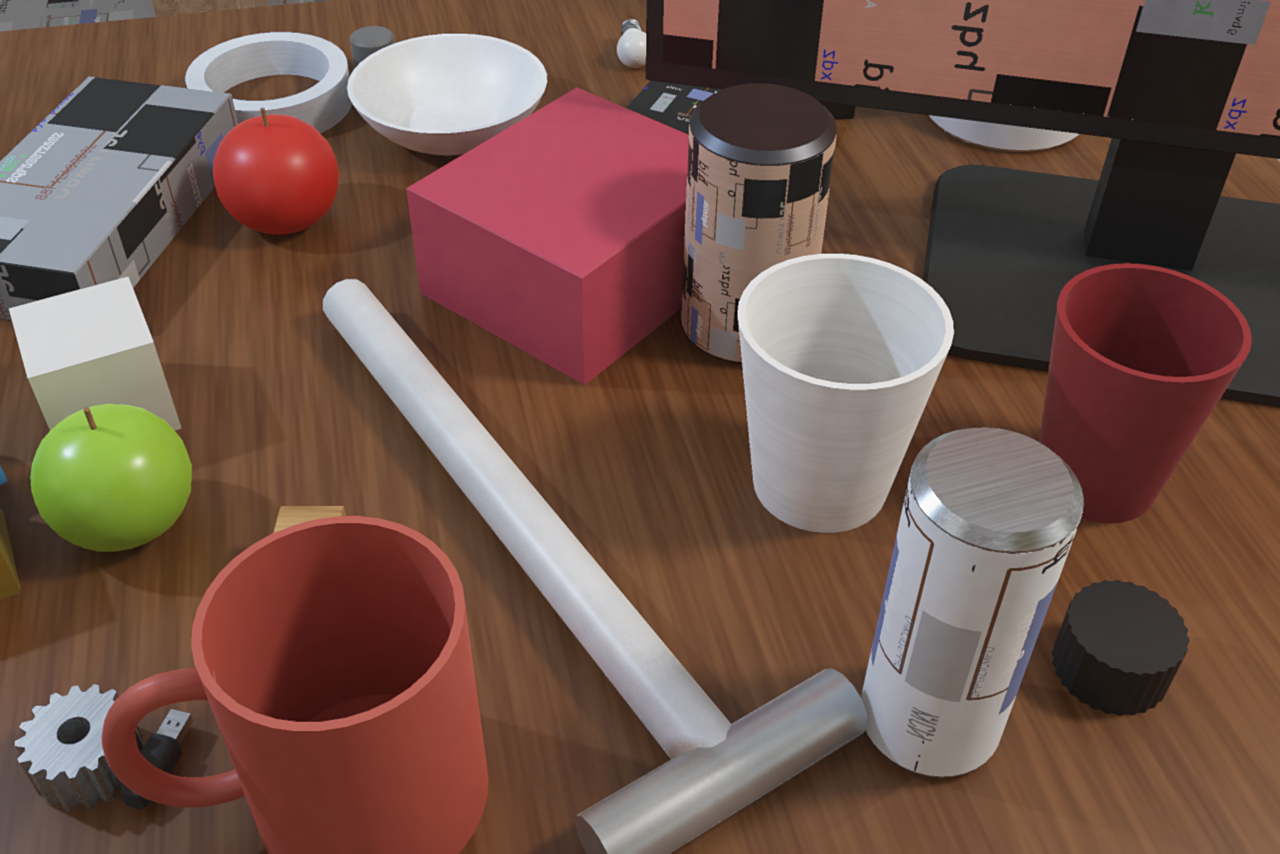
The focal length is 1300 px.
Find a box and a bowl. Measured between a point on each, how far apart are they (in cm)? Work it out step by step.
Box: pixel (560, 232), depth ≈ 61.0 cm
Bowl: pixel (446, 91), depth ≈ 81.9 cm
Offset in the image plane ≈ 14.7 cm
Depth offset = 81.9 − 61.0 = 20.9 cm
Straight-line distance = √(offset in the image plane² + depth offset²) = √(14.7² + 20.9²) = 25.6 cm
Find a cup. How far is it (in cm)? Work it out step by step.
Pixel: (1127, 407)
Edge pixels: (1052, 342), (1196, 434)
Size in pixels = √((1196 − 1052)² + (434 − 342)²) = 171 px
Physical size ≈ 6.8 cm
Distance = focal length × physical size ÷ size in pixels = 1300 × 6.8 ÷ 171 = 51.7 cm
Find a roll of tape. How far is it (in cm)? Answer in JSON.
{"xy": [278, 61], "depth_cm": 84.0}
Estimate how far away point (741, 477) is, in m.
0.587
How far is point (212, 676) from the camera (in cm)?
40.1
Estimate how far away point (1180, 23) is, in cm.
59.0
